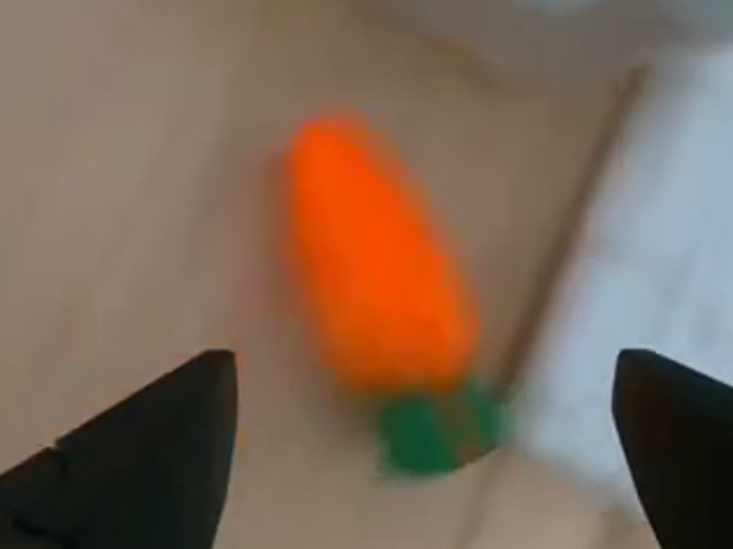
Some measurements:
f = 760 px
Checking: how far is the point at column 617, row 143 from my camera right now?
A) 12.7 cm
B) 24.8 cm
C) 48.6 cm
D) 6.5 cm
B)
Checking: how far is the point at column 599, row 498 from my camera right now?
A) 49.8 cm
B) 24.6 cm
B)
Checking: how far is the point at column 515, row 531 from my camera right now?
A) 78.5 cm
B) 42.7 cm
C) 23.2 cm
C)
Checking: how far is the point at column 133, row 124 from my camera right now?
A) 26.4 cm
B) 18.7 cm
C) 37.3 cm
B)
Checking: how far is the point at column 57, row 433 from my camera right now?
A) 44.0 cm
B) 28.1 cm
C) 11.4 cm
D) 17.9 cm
D)
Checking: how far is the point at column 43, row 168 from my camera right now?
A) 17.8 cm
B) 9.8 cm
A)
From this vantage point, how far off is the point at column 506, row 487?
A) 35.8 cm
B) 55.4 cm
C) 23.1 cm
C)
